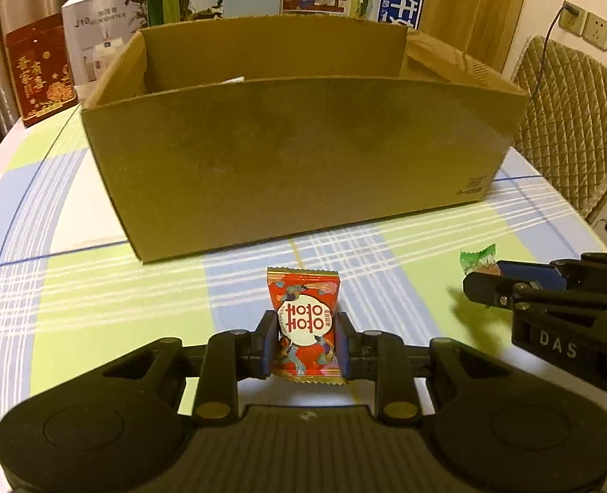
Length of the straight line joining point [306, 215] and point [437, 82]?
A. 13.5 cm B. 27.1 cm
A. 13.5 cm
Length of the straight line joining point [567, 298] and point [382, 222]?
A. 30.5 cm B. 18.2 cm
B. 18.2 cm
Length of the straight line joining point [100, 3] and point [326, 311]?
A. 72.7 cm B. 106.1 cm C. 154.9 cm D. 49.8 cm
D. 49.8 cm
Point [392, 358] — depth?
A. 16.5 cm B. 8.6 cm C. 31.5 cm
B. 8.6 cm
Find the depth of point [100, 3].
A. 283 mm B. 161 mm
A. 283 mm
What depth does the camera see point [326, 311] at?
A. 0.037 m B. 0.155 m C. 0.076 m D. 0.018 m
B. 0.155 m
